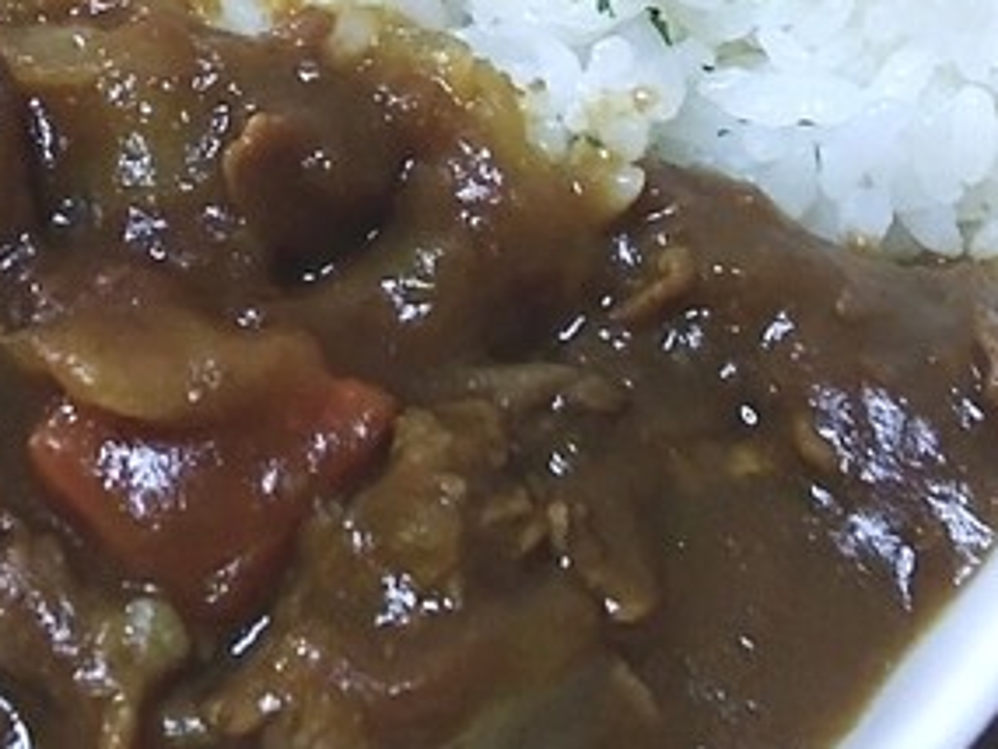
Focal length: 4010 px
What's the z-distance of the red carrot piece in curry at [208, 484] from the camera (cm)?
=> approximately 34.0 cm
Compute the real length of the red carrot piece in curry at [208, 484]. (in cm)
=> approximately 2.8 cm
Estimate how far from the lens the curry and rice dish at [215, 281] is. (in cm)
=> approximately 35.4 cm
